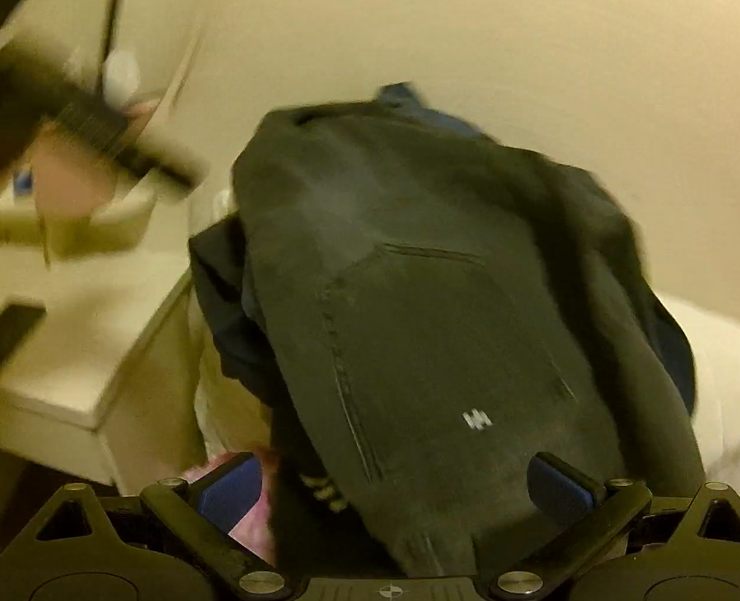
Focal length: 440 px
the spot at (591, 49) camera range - 48.6 cm.
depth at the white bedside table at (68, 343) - 45.6 cm.
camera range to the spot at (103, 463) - 41.7 cm.
